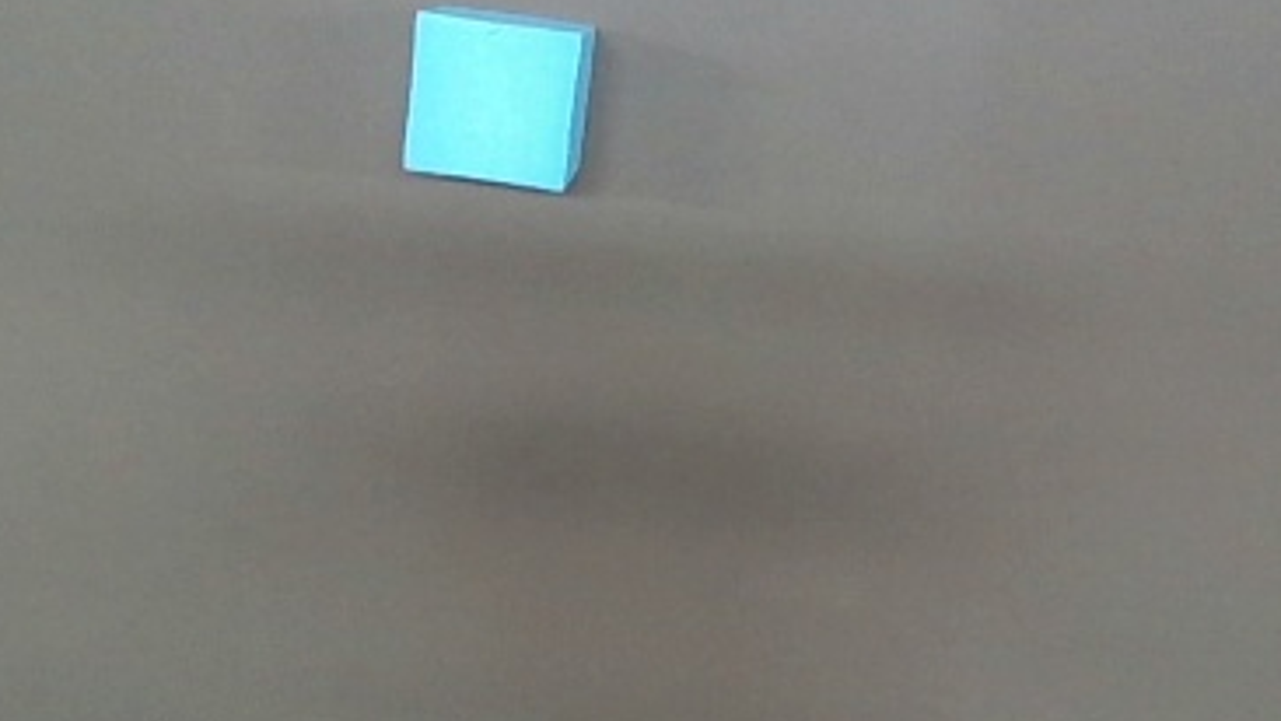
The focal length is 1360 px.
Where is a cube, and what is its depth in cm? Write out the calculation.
Position in the image: (498, 99)
Edges: (409, 90), (590, 111)
Span in pixels = sqrt((590 - 409)**2 + (111 - 90)**2) = 182 px
Actual span ~ 6.8 cm
Distance from the camera = focal length * actual span / span in pixels = 1360 * 6.8 / 182 = 50.8 cm
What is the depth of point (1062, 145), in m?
0.559
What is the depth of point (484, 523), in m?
0.597
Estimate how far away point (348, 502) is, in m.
0.595
